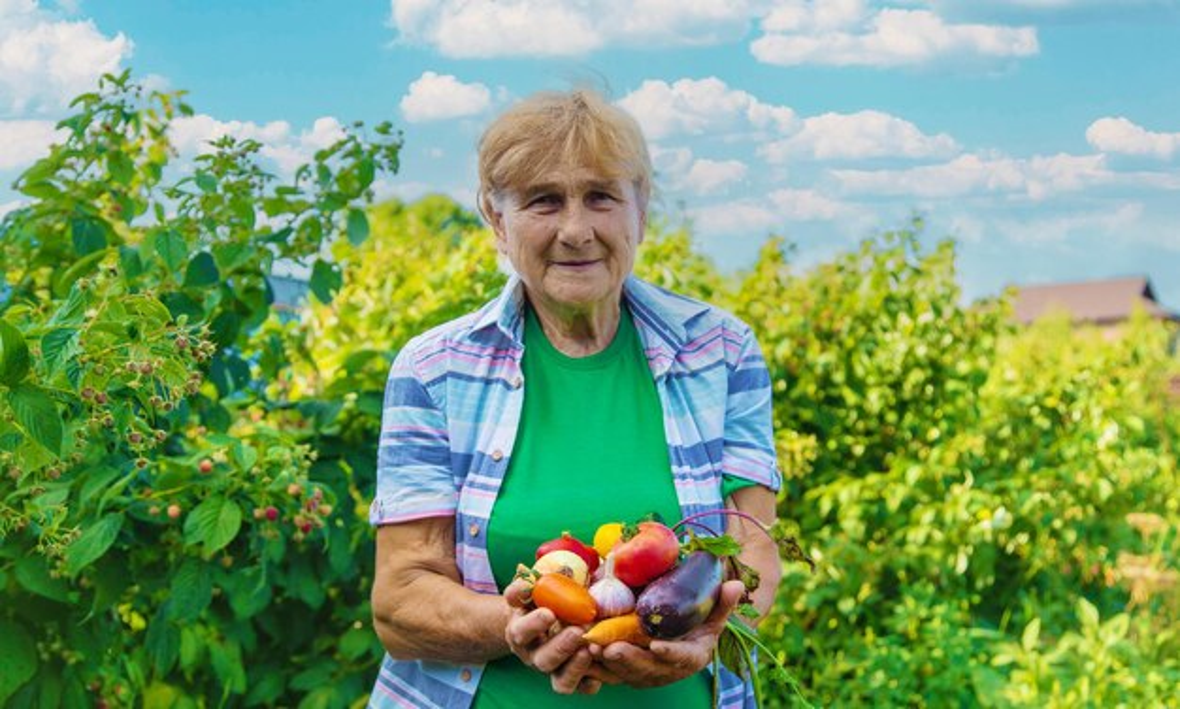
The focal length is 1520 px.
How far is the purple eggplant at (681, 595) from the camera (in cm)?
172.2
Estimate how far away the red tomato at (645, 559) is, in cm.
176.2
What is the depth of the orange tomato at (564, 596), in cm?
172.9
